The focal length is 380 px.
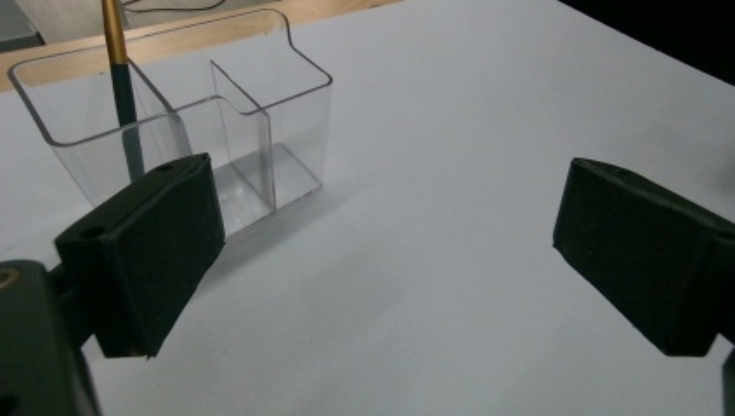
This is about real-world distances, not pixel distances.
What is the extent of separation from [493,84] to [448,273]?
0.240 m

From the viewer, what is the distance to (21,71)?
0.504ft

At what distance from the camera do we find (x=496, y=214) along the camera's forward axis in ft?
0.898

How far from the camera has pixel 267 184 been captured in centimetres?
21.9

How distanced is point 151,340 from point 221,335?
5.55 inches

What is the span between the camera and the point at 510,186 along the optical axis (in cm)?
29.4

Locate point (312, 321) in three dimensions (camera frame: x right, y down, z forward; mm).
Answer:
(-30, 62, 206)

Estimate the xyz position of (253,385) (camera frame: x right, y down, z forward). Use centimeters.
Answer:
(-5.5, 8.6, 18.2)

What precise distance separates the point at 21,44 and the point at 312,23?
1.485 m

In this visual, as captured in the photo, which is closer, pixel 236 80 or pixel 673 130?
pixel 236 80

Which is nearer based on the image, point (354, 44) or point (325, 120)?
point (325, 120)

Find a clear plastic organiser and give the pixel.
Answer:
(200, 130)

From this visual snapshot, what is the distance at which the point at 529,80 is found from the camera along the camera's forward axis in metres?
0.403

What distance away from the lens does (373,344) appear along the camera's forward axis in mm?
203

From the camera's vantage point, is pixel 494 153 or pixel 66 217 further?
pixel 494 153

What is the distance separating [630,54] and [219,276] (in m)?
0.553

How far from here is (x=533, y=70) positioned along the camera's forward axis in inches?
16.49

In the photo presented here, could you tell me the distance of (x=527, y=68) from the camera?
41.9 centimetres
